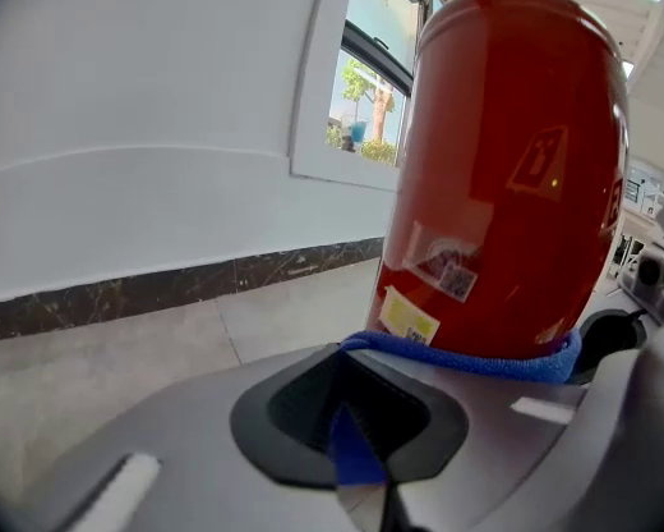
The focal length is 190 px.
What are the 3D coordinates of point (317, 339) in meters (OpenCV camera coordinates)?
(-0.030, 0.150, 0.382)

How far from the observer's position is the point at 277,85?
12.82 inches

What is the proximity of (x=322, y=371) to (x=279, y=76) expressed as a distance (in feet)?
1.796

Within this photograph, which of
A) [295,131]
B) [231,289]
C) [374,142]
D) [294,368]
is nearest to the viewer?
[294,368]

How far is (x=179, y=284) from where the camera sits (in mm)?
368

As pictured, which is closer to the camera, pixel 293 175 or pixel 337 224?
pixel 293 175

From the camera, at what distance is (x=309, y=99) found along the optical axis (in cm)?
37.1

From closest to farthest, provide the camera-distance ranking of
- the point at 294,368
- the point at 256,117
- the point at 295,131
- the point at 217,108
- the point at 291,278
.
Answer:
the point at 294,368, the point at 217,108, the point at 256,117, the point at 295,131, the point at 291,278

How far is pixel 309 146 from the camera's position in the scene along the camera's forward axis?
16.97 inches

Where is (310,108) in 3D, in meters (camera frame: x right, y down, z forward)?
(-0.055, -0.385, 0.384)

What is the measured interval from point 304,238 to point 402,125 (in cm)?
119.0

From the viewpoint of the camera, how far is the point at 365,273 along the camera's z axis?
68.7cm

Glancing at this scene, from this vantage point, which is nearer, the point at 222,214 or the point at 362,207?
the point at 222,214

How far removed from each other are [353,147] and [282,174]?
0.280 m

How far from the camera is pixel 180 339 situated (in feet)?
1.020

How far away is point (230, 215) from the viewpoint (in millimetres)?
391

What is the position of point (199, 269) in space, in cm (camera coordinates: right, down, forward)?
(-29.7, 1.1, 38.8)

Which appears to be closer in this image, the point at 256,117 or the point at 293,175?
the point at 256,117

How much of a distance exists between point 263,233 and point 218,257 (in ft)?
0.397

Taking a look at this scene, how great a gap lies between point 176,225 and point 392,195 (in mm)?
723

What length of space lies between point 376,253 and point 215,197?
63.7cm

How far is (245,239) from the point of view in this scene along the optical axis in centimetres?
43.7

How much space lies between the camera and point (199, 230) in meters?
0.361
